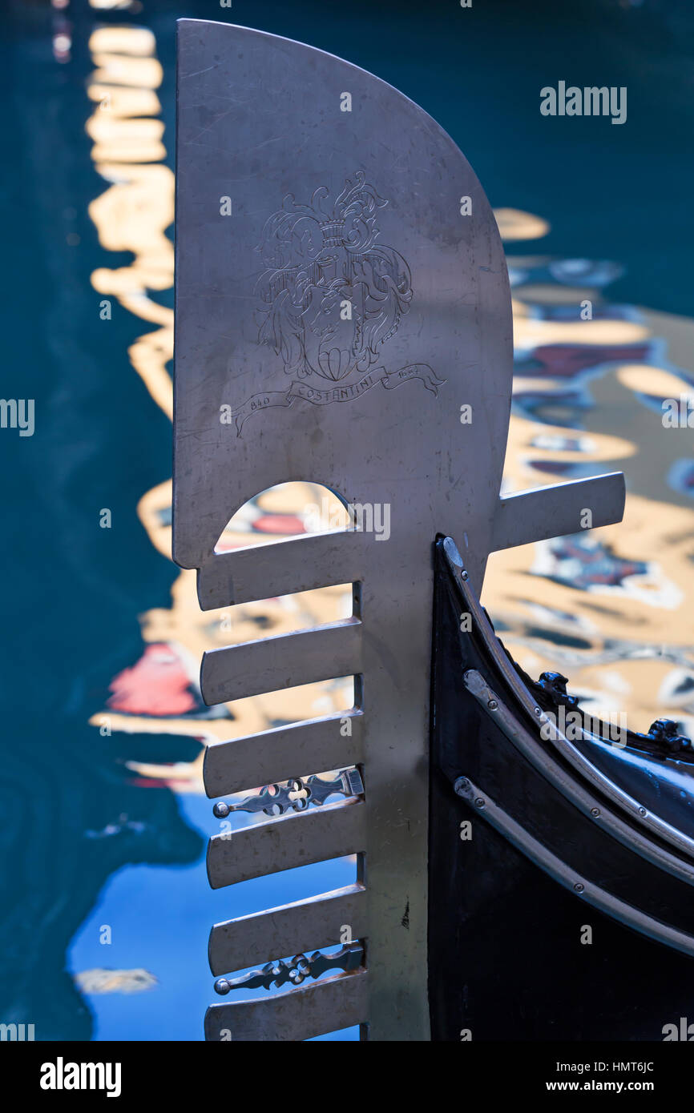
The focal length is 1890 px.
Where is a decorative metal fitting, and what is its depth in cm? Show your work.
Pixel: (294, 795)
Edge pixels: (213, 812), (361, 781)
Span in pixels = sqrt((361 - 213)^2 + (812 - 781)^2) = 151 px
Actual span ≈ 12.3 cm
Distance = focal length * actual span / span in pixels = 1890 * 12.3 / 151 = 154.0 cm
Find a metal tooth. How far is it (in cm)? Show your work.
Pixel: (280, 568)
Edge pixels: (197, 587), (365, 551)
Span in pixels = sqrt((365 - 197)^2 + (587 - 551)^2) = 172 px
Actual span ≈ 13.3 cm
Distance = focal length * actual span / span in pixels = 1890 * 13.3 / 172 = 146.1 cm
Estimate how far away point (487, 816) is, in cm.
157.5
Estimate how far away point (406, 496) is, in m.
1.521
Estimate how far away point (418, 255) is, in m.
1.472
